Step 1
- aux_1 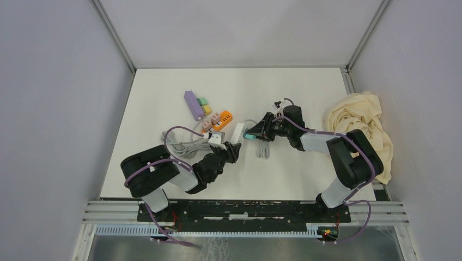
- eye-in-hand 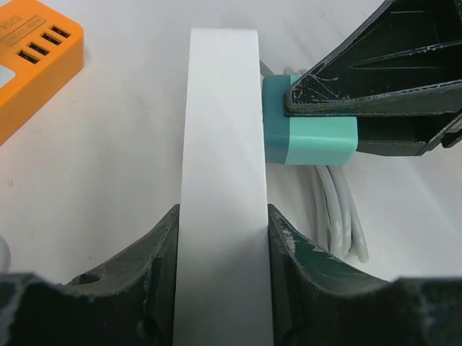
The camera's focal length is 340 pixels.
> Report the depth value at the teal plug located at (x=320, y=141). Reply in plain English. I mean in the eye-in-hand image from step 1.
Maybe 154 mm.
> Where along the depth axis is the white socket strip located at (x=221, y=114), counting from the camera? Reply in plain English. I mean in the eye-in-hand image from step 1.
I'd say 131 mm.
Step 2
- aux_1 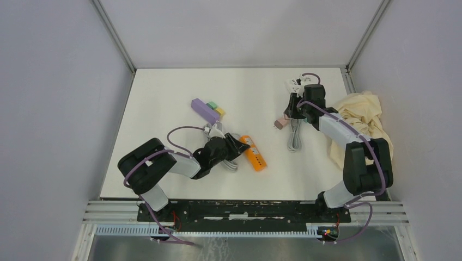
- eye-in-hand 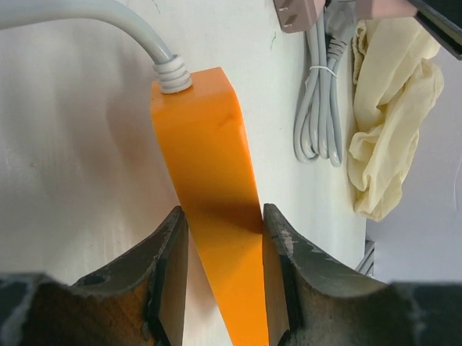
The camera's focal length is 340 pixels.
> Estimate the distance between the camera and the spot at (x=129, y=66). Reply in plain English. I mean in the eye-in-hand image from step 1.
Looks like 267 mm.
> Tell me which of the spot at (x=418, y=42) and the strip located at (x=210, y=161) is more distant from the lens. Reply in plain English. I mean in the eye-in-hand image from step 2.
I'd go with the spot at (x=418, y=42).
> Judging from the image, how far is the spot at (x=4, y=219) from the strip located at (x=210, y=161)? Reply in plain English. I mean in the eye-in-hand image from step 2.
75 mm
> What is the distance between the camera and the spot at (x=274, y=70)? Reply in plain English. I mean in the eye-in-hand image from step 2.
Looks like 274 mm.
